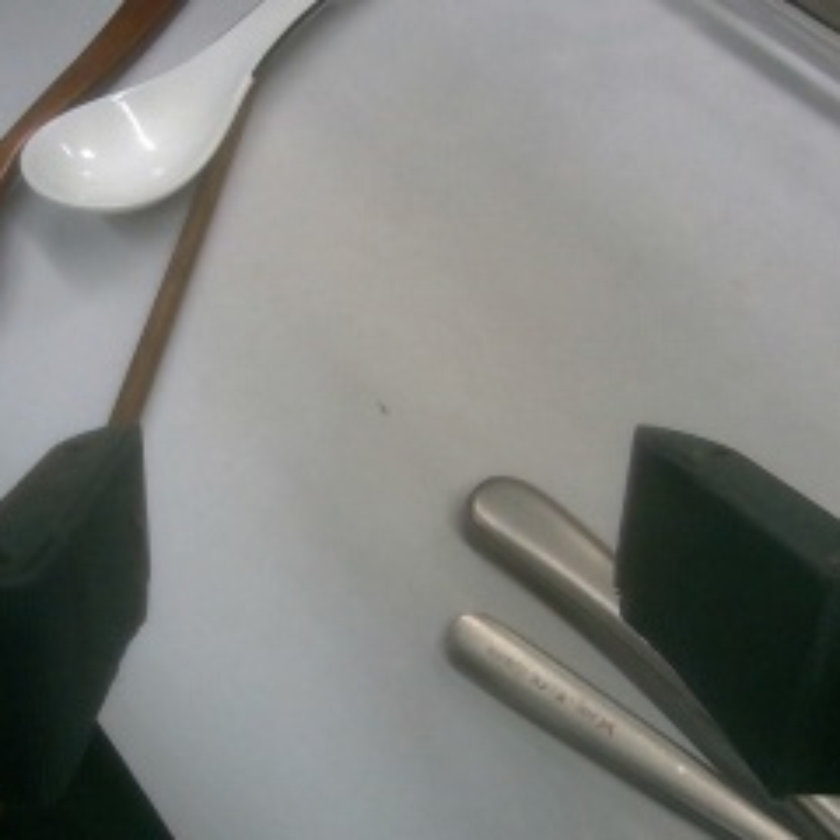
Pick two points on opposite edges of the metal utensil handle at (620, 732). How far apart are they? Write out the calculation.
True size ≈ 1.2 cm
Opposite edges: (601, 762), (632, 715)
Apparent size = √((632 - 601)² + (762 - 715)²) = 56 px
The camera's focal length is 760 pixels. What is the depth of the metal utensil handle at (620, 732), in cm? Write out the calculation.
Distance from the camera = focal length × true size / apparent size = 760 × 1.2 / 56 = 16.3 cm
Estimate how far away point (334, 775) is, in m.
0.161
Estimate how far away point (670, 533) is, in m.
0.089
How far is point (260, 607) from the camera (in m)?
0.174
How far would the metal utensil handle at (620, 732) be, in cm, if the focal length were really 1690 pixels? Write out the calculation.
Distance from the camera = focal length × true size / apparent size = 1690 × 1.2 / 56 = 36.2 cm
